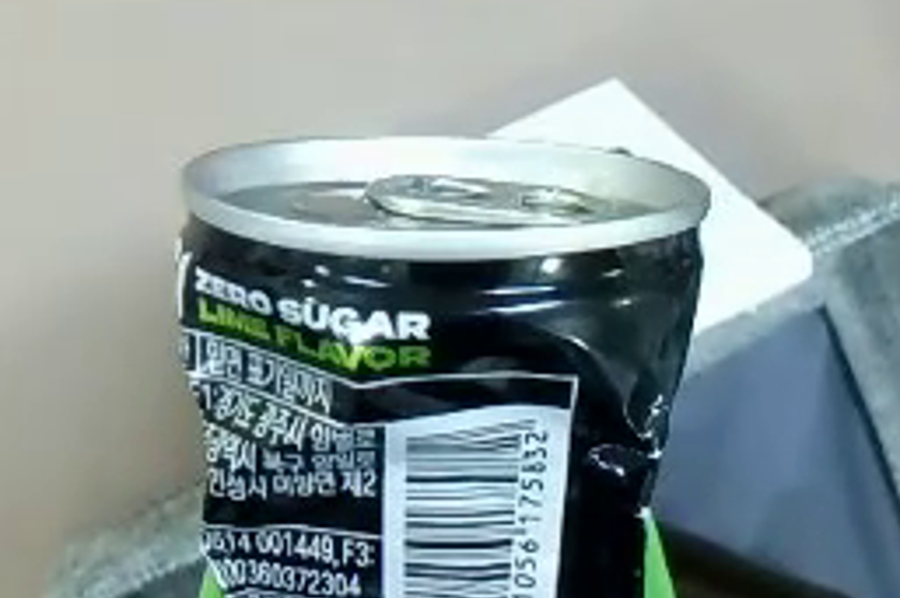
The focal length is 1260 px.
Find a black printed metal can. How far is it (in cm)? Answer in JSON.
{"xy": [432, 330], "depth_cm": 10.9}
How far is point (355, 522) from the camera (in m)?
0.115
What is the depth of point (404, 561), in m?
0.115
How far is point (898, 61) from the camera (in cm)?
34.5
